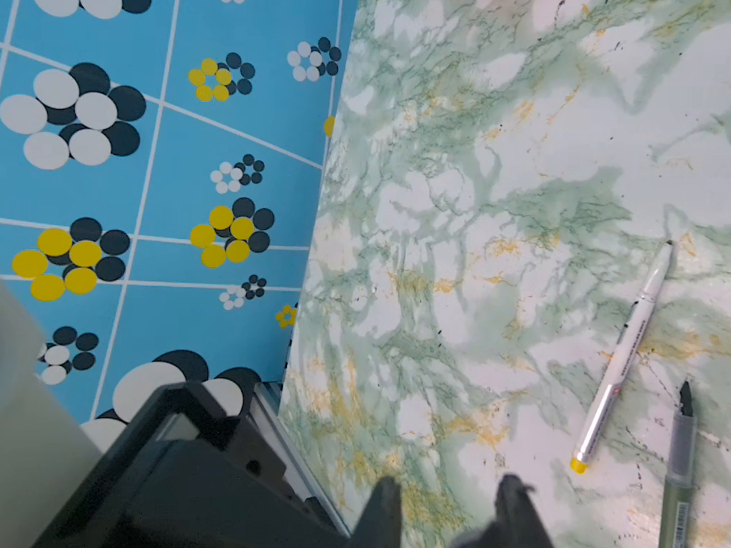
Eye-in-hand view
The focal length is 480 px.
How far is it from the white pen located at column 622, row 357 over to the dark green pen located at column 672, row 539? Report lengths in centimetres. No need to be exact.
Close to 8 centimetres.
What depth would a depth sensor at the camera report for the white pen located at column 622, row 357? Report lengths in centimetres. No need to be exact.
Maybe 24 centimetres.
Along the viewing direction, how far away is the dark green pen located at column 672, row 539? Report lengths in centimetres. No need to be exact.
Looks like 21 centimetres.
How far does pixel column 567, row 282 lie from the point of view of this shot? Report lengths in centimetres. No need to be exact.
Maybe 28 centimetres.
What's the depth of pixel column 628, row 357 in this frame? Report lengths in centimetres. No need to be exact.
Roughly 24 centimetres.
